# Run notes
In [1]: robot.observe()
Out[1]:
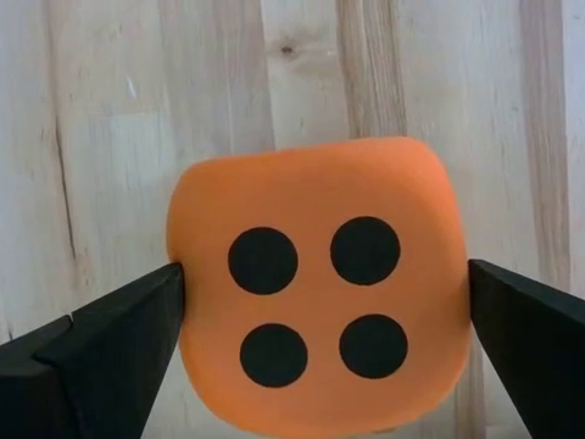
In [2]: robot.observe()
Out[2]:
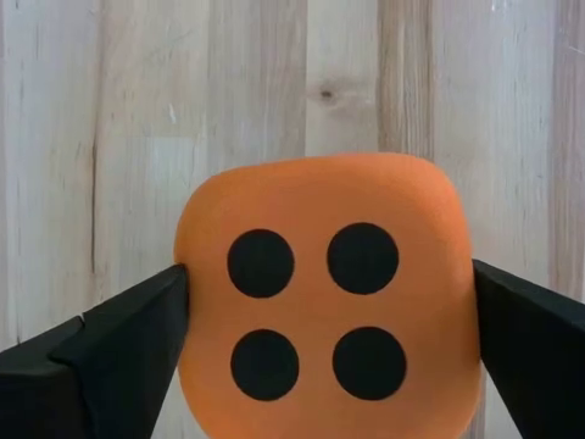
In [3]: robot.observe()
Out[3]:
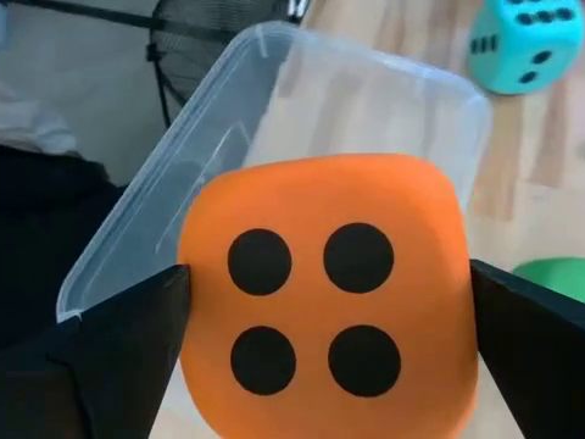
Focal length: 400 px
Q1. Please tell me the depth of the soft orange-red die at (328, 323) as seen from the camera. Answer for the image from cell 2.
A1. That's 9.4 centimetres.

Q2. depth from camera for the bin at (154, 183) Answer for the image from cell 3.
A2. Estimated at 25.2 centimetres.

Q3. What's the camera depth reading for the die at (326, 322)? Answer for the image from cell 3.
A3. The die at (326, 322) sits about 9.9 centimetres away.

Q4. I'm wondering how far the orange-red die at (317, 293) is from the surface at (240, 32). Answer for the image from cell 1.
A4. About 11.5 centimetres apart.

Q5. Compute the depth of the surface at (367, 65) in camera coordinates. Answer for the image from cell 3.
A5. Maybe 27.8 centimetres.

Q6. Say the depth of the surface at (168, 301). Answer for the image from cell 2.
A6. Somewhere near 8.9 centimetres.

